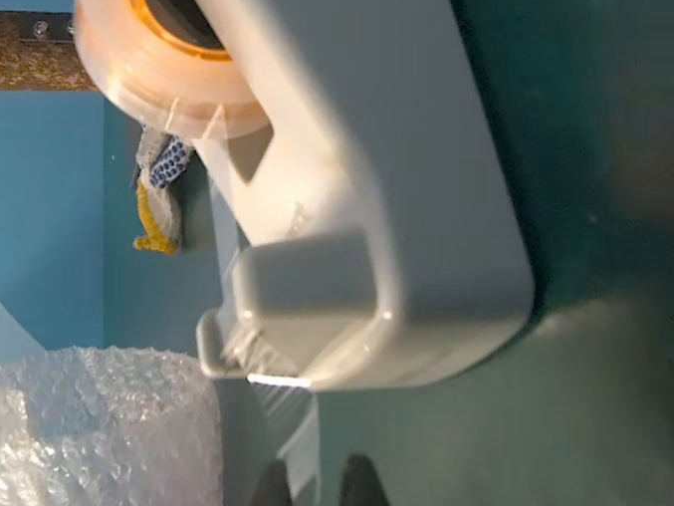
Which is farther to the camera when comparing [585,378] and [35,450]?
[35,450]

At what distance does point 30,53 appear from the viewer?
17.14 inches

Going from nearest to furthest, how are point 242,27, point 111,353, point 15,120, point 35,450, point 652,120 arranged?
1. point 652,120
2. point 242,27
3. point 35,450
4. point 111,353
5. point 15,120

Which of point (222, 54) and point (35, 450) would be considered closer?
point (222, 54)

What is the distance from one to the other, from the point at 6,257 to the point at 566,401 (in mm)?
817

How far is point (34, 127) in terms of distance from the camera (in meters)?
0.791

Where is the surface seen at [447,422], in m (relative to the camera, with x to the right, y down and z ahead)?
(0.021, 0.029, 0.138)

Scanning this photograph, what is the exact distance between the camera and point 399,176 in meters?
0.104

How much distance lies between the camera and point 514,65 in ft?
0.365

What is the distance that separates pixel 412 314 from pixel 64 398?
22.4 centimetres

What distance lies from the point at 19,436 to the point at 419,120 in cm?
21.6

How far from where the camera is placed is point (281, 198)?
0.398 ft

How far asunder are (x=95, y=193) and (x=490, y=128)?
784 mm

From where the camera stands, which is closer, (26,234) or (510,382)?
(510,382)

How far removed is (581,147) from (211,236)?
0.224m

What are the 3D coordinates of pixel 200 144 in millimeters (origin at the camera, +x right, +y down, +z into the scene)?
(-28, -21, 135)

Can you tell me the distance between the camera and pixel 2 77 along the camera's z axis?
1.438ft

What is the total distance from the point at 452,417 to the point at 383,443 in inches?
1.25

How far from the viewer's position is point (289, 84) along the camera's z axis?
0.107 meters

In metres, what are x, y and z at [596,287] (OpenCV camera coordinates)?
(0.037, 0.004, 0.100)

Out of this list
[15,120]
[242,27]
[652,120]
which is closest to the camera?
[652,120]

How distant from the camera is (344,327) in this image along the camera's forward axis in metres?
0.106

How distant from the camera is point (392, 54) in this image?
111 mm
